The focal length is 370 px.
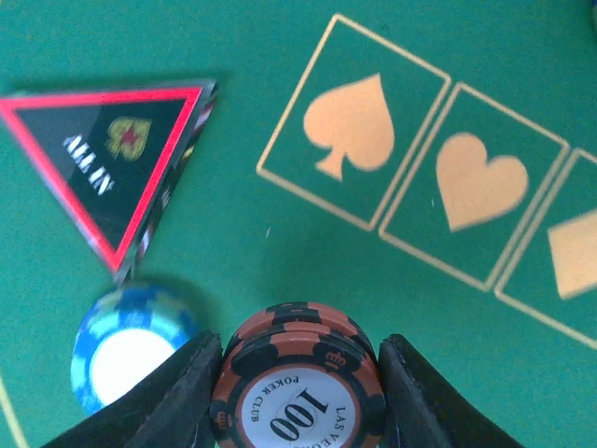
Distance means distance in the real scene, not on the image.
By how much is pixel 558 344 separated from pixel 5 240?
19.1 cm

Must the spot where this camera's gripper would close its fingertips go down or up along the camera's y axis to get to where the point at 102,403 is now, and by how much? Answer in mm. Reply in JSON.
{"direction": "down", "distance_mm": 21}

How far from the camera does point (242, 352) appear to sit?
0.081 metres

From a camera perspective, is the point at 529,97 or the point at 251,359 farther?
the point at 529,97

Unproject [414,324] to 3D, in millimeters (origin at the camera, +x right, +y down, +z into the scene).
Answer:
(39, 34, 124)

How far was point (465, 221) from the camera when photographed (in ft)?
0.395

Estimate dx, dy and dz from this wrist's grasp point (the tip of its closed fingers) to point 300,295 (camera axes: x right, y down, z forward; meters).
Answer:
(0.000, -0.010, 0.027)

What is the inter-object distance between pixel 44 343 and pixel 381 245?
0.119 m

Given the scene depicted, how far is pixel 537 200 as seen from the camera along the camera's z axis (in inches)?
4.73

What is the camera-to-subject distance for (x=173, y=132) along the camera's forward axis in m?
0.107

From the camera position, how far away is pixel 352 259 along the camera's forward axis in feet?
0.397

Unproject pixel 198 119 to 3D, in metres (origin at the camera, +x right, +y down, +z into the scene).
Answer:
(-0.030, -0.031, 0.109)

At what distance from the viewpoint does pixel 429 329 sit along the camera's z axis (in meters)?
0.124

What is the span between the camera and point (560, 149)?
0.389 ft

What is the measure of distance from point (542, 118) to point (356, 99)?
0.200 feet

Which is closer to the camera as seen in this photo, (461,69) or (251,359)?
(251,359)

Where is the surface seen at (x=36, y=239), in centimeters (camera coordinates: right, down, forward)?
(-8.7, 0.5, 12.0)

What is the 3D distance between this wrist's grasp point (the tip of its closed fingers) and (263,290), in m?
0.031

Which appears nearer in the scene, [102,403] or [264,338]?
[264,338]

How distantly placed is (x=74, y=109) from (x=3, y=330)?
0.262ft

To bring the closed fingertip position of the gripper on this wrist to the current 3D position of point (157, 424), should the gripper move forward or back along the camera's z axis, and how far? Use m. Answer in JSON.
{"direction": "back", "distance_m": 0.039}

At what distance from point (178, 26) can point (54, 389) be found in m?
0.128

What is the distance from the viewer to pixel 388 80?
0.379 feet

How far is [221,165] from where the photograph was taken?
11.7cm

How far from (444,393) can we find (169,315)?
8.1 centimetres
